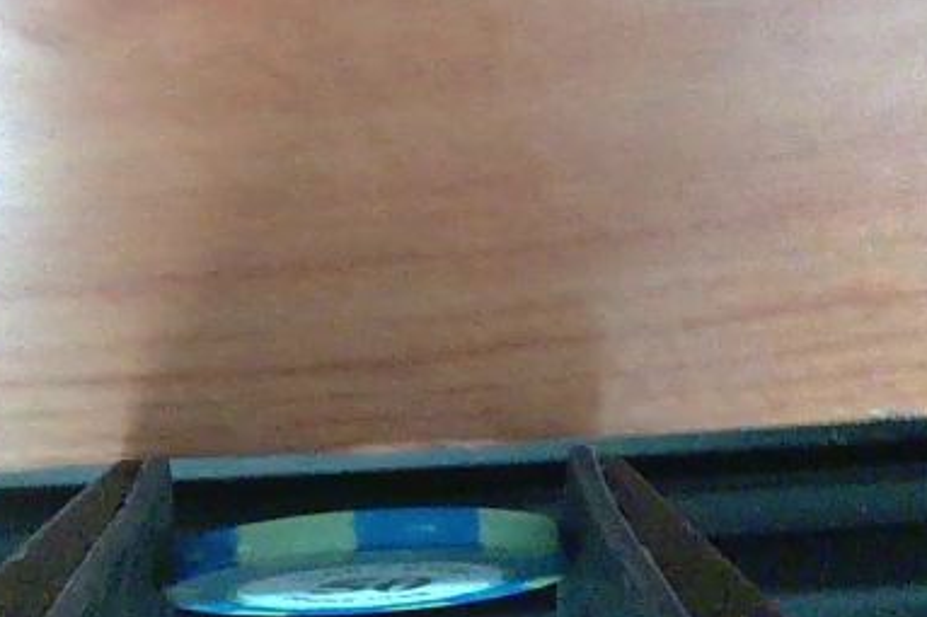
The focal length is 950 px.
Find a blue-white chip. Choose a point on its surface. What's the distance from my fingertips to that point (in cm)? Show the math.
Where the fingertips would meet: pixel (365, 508), depth ≈ 9.5 cm
Blue-white chip: pixel (371, 560), depth ≈ 8.2 cm
Forward = object depth − fingertip depth = 8.2 − 9.5 = -1.3 cm
Right of the fingertips ≈ 0.0 cm
Down from the fingertips ≈ 0.0 cm
Straight-line distance = √(forward² + right² + down²) = √((-1.3)² + 0.0² + 0.0²) = 1.3 cm
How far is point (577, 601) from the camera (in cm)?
9.1
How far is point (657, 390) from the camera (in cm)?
9.7
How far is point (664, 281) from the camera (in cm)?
9.0
